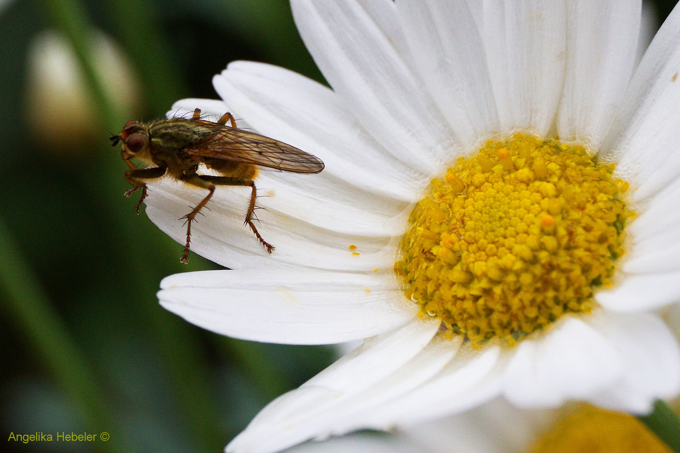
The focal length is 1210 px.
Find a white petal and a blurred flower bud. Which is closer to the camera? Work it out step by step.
White petal: pixel (288, 305), depth ≈ 7.3 cm
Blurred flower bud: pixel (71, 91), depth ≈ 10.5 cm
Compare the depths: 7.3 < 10.5
Answer: white petal
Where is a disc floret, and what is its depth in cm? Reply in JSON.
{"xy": [515, 238], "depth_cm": 7.3}
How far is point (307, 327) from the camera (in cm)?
7.1
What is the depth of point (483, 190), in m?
0.08
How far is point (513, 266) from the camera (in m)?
0.07
